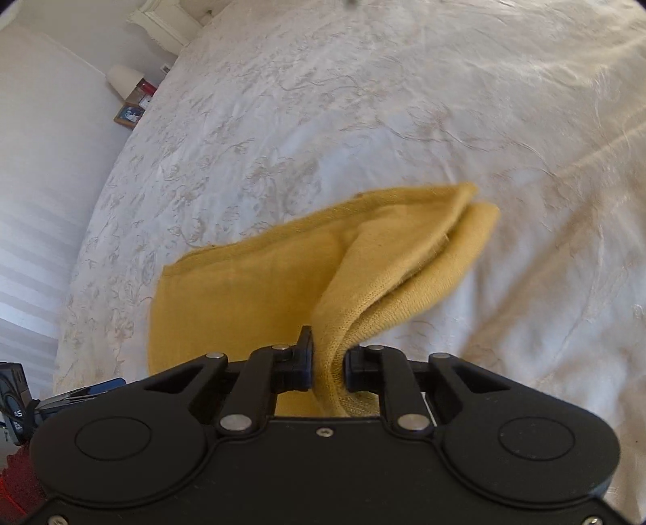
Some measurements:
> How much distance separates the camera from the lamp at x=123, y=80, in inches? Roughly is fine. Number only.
50
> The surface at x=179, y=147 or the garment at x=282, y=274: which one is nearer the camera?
garment at x=282, y=274
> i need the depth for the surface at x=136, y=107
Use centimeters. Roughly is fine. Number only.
145
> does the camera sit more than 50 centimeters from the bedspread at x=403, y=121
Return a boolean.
False
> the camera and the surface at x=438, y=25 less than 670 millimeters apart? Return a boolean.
True
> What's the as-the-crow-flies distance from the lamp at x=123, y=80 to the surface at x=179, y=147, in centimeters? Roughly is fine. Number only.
142
